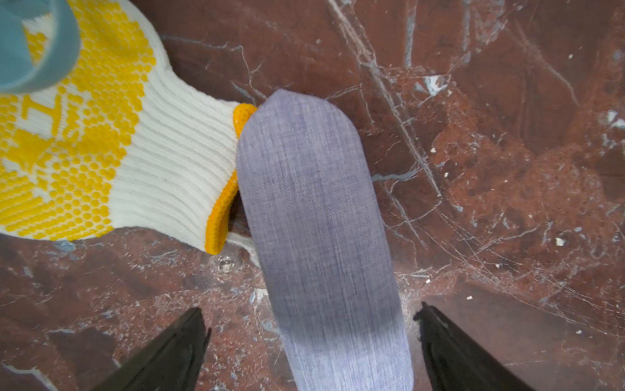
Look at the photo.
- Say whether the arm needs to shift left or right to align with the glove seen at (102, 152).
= left
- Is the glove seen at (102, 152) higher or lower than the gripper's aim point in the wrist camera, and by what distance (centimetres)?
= 5.7 up
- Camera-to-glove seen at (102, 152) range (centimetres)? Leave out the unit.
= 10.5
